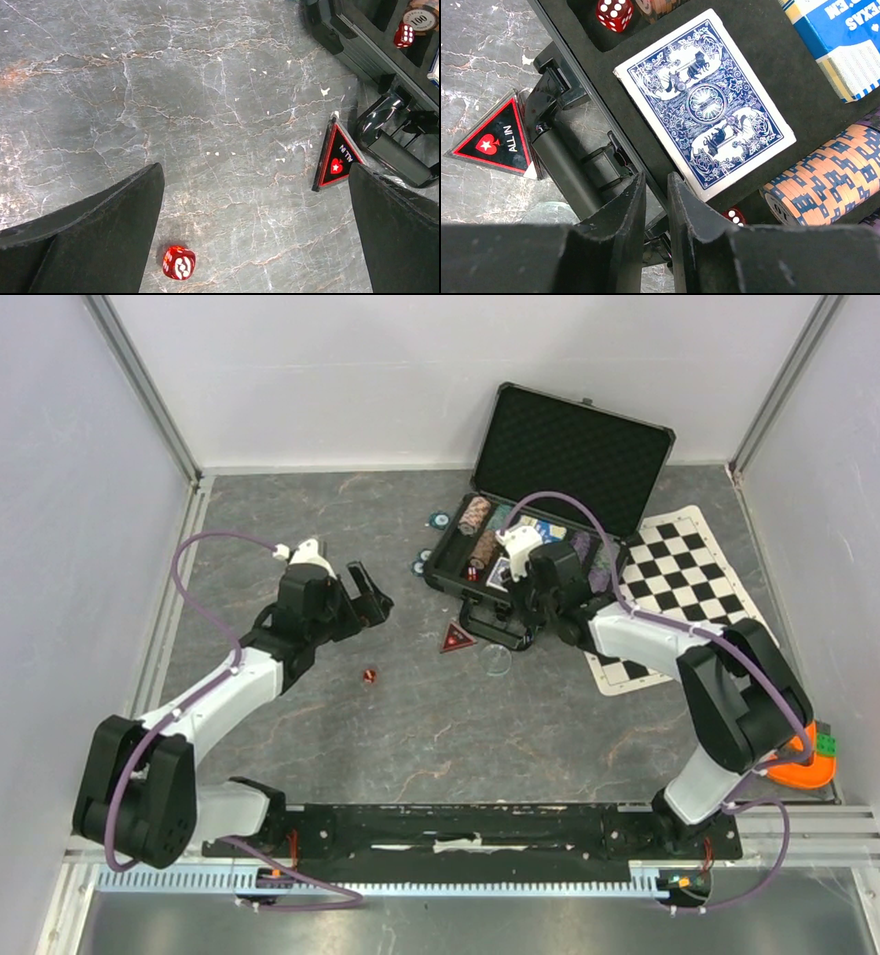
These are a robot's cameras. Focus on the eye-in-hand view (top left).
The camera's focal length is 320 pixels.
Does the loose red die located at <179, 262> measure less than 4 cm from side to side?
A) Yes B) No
A) Yes
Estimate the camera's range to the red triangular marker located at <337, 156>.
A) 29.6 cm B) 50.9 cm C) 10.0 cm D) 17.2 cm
A) 29.6 cm
